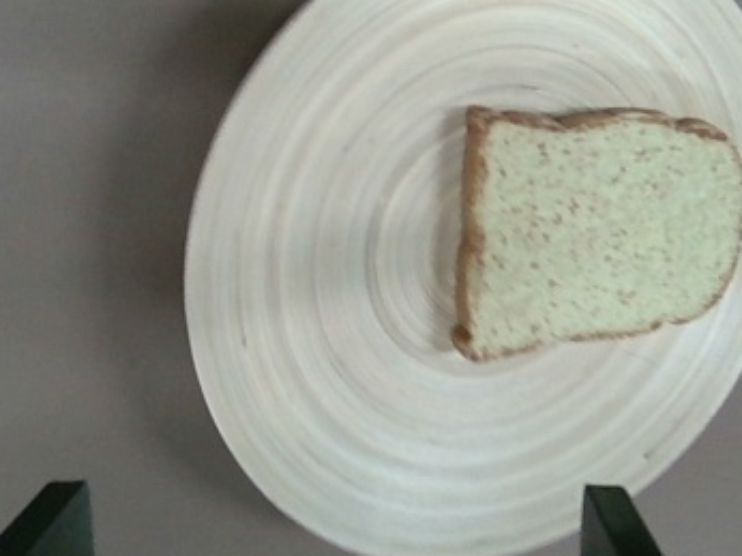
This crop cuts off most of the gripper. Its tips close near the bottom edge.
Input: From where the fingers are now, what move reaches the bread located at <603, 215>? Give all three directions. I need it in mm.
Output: 111 to the right, then 44 up, then 230 forward
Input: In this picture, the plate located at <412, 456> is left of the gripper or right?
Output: right
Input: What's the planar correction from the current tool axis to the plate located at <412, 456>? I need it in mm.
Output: 22 to the right, then 72 down
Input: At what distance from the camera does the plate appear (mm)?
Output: 399
